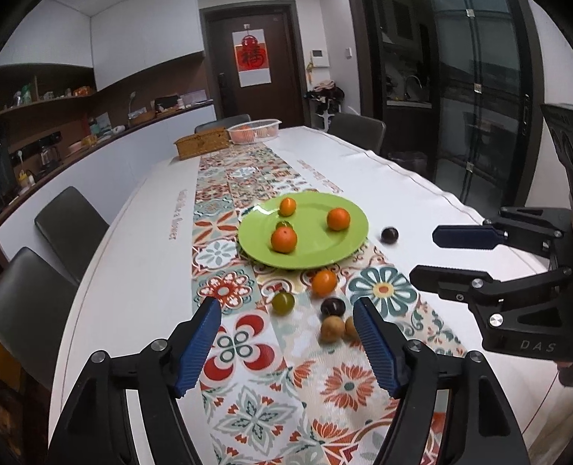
In this image, the depth of the desk at (140, 256) is roughly 40.5 centimetres.
In the comparison between the green plate at (311, 248) and the dark plum at (333, 307), the closer to the camera is the dark plum.
The distance of the green fruit at (282, 302) from the green plate at (311, 248) is about 12.0 centimetres.
The estimated depth of the patterned runner at (249, 408) from the camera is 17.5 centimetres.
The distance between the lens and the spot at (366, 122) is 77.5 centimetres.
